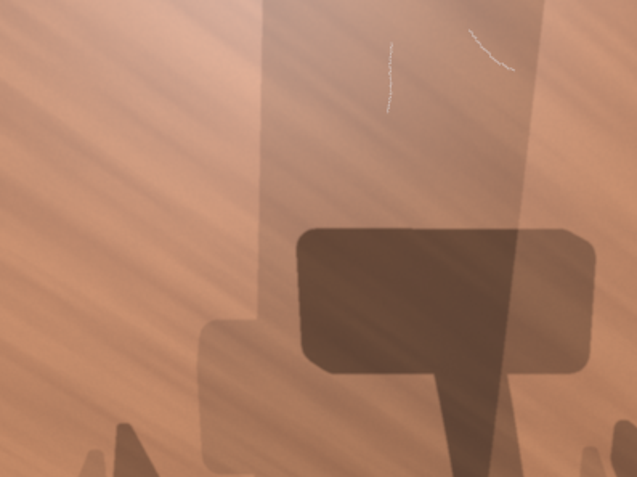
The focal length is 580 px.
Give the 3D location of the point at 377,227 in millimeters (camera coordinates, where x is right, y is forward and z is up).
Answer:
(12, 114, 2)

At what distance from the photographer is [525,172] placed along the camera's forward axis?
11.0 cm

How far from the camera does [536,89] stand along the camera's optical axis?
0.107m

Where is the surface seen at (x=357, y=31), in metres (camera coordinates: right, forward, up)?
(0.007, 0.106, 0.038)

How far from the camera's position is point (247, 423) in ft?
0.409

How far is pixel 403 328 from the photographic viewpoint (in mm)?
119

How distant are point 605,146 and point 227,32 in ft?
0.246

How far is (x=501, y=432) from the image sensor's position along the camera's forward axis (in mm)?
123

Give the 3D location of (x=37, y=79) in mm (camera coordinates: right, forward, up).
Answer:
(-52, 111, 30)

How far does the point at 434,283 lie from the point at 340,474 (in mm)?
48

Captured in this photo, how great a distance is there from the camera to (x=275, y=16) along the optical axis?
0.350ft

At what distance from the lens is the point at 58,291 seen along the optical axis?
0.120 m

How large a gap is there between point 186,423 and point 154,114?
0.065 meters

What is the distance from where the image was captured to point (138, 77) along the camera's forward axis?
11.0 centimetres

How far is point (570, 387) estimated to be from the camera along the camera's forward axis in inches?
4.71
